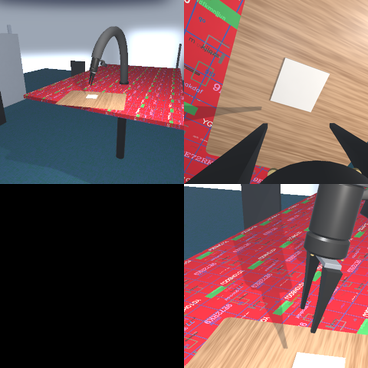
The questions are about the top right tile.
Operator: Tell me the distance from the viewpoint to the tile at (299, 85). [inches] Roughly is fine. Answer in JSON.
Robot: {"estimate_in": 9}
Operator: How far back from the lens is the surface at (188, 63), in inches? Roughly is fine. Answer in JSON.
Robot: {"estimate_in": 9}
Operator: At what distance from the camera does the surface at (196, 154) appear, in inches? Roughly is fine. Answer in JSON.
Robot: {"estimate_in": 12}
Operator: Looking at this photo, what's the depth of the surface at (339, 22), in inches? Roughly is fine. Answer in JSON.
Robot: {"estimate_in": 7}
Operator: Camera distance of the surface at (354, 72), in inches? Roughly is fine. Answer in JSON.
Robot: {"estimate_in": 9}
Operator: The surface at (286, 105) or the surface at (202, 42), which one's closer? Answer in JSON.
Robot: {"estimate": "surface at (202, 42)"}
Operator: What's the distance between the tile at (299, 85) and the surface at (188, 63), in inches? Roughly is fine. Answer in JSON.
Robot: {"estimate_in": 7}
